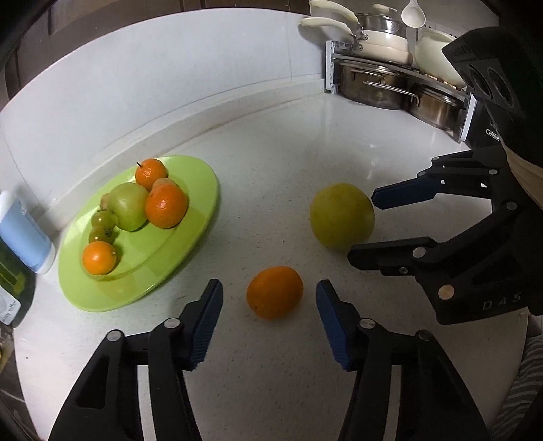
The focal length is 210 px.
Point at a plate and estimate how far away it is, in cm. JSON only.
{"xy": [186, 249], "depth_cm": 14.9}
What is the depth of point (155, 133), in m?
0.279
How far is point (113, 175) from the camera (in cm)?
26.2
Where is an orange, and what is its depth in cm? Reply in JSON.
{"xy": [273, 292], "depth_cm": 11.6}
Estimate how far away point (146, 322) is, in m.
0.131
